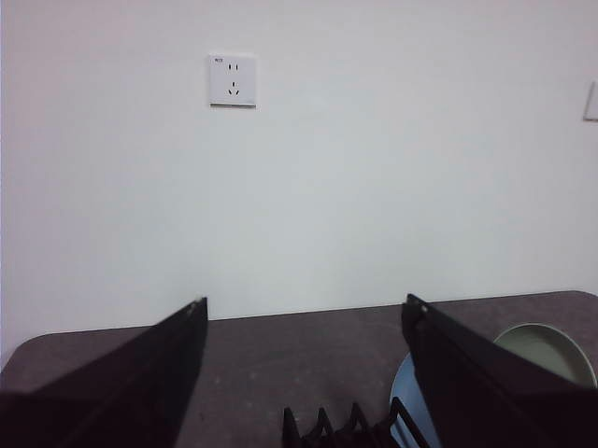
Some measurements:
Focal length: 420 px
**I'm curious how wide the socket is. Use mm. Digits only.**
89

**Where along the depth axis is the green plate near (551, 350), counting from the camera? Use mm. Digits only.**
664

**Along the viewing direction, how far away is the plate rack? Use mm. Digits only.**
633

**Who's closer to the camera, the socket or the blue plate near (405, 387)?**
blue plate

